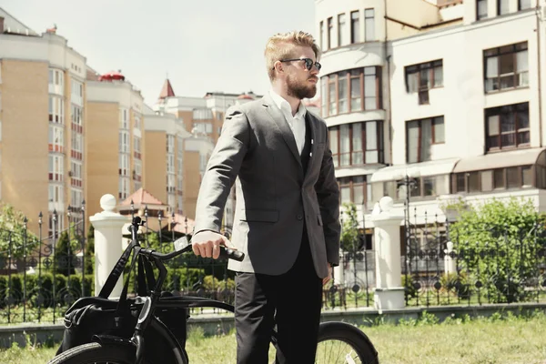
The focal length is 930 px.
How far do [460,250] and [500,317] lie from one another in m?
2.20

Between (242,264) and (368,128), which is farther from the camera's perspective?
(368,128)

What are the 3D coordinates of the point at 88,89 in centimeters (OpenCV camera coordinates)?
(-1453, -728, 7325)

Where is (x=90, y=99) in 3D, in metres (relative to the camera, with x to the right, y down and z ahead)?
(-14.40, -6.50, 73.31)

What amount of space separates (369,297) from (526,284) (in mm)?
4506

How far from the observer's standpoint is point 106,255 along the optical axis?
37.3ft

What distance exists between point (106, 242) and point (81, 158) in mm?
58488

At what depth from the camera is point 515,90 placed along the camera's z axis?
1628 inches

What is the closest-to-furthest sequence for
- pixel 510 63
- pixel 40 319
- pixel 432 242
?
pixel 40 319, pixel 432 242, pixel 510 63

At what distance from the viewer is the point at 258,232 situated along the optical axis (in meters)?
4.03

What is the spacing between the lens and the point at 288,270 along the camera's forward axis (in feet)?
13.2

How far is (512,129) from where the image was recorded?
4150 centimetres

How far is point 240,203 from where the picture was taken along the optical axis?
4.12 m

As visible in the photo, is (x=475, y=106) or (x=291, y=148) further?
(x=475, y=106)

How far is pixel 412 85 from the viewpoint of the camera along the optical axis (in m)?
45.5

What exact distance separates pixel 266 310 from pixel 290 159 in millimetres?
670

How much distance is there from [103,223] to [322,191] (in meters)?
7.27

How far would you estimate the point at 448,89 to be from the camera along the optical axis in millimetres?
43906

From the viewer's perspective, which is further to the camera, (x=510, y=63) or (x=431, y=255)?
(x=510, y=63)

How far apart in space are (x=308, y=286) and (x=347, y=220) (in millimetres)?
38855

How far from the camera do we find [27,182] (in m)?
60.8

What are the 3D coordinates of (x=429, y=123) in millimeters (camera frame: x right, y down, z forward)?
(7549, -2839, 44938)

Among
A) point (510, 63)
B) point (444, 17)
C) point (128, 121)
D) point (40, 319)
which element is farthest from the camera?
point (128, 121)
